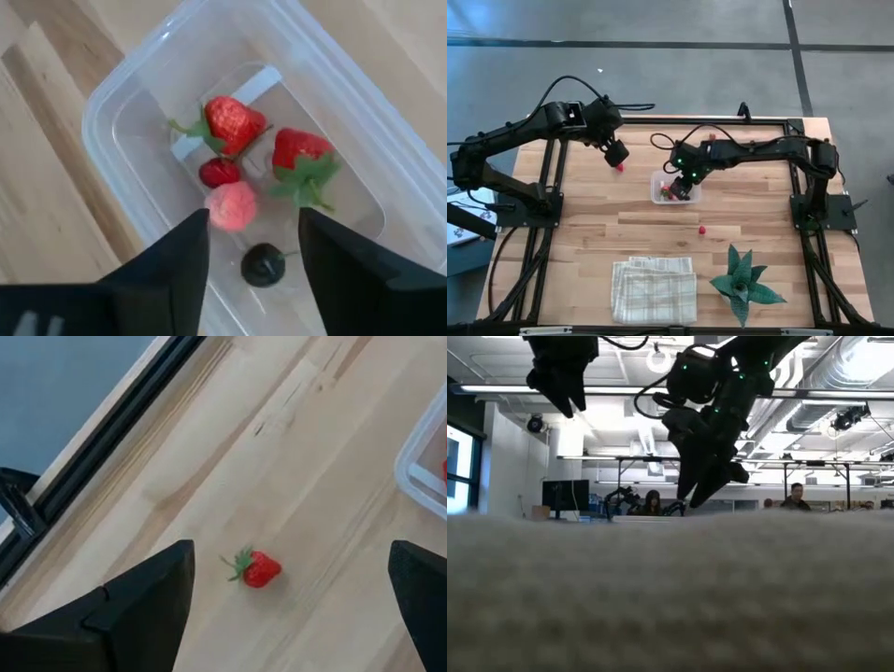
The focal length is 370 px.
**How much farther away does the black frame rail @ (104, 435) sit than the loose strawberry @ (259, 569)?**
approx. 2.2 in

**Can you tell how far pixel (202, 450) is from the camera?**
approx. 14.6 in

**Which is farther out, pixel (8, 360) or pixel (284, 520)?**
pixel (8, 360)

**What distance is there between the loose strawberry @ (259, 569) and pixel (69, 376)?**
approx. 52.4 in

